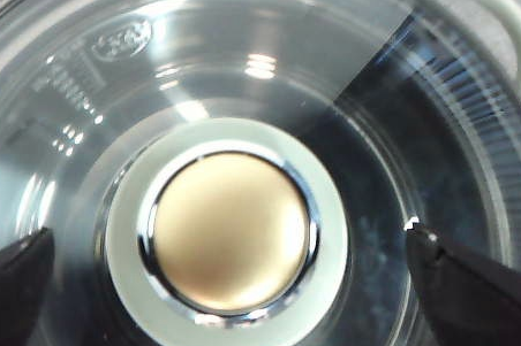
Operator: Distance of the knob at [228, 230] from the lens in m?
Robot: 0.14
